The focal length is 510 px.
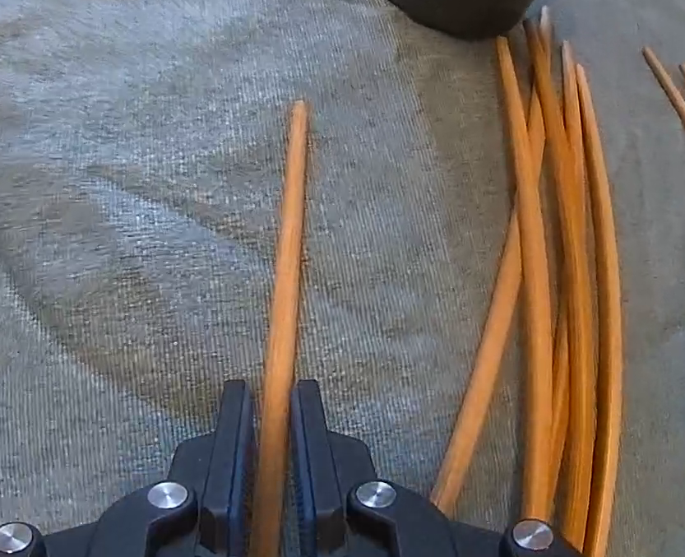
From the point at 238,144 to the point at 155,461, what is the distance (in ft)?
0.310

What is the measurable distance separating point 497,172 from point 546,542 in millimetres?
128

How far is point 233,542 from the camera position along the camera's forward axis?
71 mm

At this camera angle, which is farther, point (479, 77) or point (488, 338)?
point (479, 77)

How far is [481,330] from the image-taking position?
149mm

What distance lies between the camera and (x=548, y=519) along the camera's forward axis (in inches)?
5.13

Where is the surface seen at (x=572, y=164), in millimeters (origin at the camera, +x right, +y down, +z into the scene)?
(86, -41, 170)

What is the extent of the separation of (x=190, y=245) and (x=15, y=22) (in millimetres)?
117

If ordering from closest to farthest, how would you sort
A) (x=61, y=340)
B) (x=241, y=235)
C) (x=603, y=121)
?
(x=61, y=340) < (x=241, y=235) < (x=603, y=121)

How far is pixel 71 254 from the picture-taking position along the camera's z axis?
126 mm

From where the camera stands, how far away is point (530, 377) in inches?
5.64

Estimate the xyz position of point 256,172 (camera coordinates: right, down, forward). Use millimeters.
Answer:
(-25, -31, 146)

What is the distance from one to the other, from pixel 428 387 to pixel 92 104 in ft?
0.442

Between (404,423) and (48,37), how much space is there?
17.4 cm

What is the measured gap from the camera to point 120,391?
12.0 centimetres

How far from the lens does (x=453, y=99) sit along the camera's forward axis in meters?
0.172

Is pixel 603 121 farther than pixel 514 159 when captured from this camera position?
Yes

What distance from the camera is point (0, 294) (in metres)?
0.118

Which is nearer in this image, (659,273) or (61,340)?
(61,340)

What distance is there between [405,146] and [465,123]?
0.027m

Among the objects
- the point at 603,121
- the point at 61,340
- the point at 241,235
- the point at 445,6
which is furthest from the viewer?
the point at 603,121

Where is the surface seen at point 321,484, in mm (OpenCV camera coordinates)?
(-3, 36, 84)

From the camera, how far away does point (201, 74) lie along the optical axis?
15.1cm
